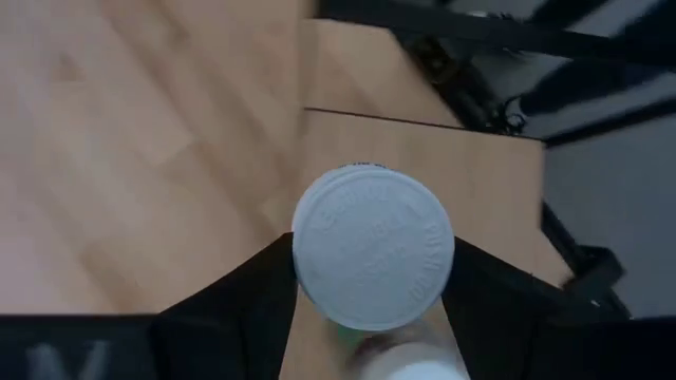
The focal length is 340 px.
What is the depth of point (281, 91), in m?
0.305
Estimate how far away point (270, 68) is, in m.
0.305
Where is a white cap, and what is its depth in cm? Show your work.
Position in the image: (374, 244)
Opposite edges: (373, 165), (373, 330)
Apparent span = 330 − 165 = 165 px
Actual span ≈ 4.3 cm
Depth = focal length × actual span / apparent span = 340 × 4.3 / 165 = 8.9 cm
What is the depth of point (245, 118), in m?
0.300
